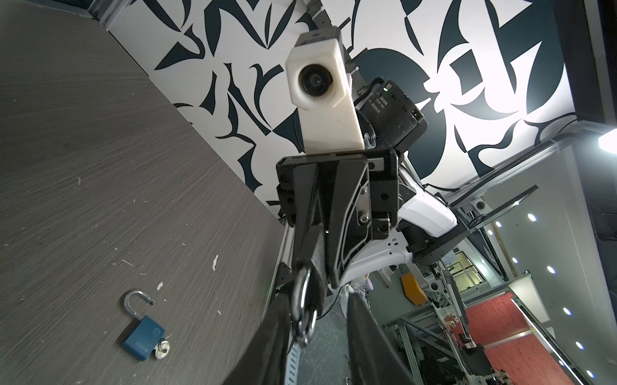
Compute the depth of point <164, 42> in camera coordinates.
59.4 centimeters.
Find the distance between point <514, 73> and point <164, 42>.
97.3 centimeters.
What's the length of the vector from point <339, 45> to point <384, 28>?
55.8 centimeters.
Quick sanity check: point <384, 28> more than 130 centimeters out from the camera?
No.
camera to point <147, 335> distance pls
28.8 centimeters.
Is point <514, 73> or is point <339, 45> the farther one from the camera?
Point <514, 73>.
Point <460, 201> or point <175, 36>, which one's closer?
Point <175, 36>.
